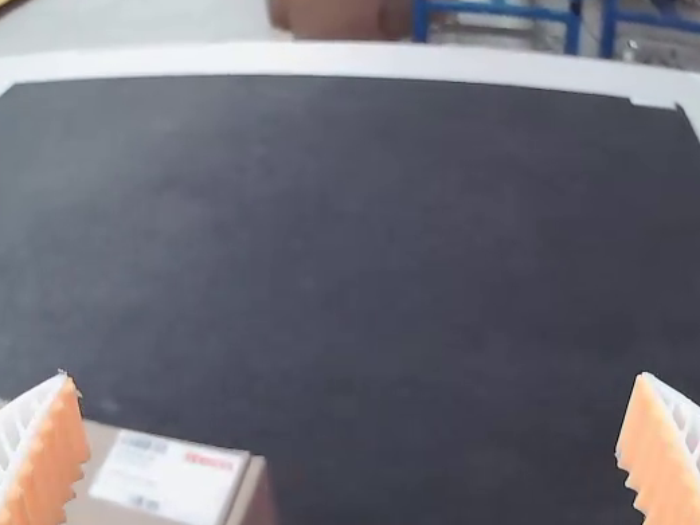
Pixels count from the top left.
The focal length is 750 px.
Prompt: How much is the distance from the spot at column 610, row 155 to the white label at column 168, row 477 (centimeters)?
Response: about 62.3cm

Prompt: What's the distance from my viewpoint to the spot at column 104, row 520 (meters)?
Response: about 0.315m

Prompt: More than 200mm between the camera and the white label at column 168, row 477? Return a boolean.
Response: true

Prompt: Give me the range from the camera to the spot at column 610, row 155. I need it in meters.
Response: about 0.777m

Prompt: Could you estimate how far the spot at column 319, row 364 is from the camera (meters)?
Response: about 0.528m

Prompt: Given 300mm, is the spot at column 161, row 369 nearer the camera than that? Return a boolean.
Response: false

